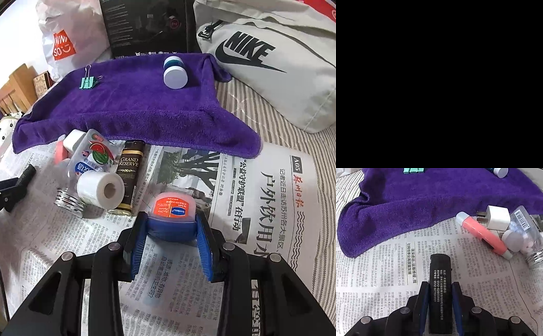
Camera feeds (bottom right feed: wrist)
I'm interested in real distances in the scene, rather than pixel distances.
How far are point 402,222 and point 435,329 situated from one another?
0.395 ft

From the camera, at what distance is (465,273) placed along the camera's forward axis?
0.446 feet

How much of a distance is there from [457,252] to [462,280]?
33mm

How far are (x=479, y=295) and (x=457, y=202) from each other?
0.362 feet

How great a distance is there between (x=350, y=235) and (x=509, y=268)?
0.19 meters

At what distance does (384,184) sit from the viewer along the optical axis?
203mm

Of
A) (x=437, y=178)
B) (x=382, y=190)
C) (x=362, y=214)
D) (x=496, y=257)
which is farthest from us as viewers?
(x=437, y=178)

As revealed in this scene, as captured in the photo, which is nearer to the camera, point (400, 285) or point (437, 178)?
point (400, 285)

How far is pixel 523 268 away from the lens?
0.460ft

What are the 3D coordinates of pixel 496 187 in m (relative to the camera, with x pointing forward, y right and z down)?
(0.215, 0.113, -0.128)

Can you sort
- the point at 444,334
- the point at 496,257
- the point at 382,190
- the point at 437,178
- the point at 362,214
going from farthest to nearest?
the point at 437,178 > the point at 382,190 > the point at 496,257 > the point at 362,214 > the point at 444,334

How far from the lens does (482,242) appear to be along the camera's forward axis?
0.16 metres

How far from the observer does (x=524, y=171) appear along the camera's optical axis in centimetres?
26.0

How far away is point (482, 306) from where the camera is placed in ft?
0.38

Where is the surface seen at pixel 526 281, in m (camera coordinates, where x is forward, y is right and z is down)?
(0.131, 0.109, 0.036)

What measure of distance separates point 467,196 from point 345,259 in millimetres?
174

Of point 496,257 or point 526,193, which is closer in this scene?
point 496,257

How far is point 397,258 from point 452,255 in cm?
6.3

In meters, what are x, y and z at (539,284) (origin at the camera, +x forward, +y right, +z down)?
(0.129, 0.133, 0.042)

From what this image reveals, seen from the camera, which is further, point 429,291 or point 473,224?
point 473,224

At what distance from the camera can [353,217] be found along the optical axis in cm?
11.9

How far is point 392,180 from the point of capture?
0.690 feet

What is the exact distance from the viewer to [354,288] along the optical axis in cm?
11.8
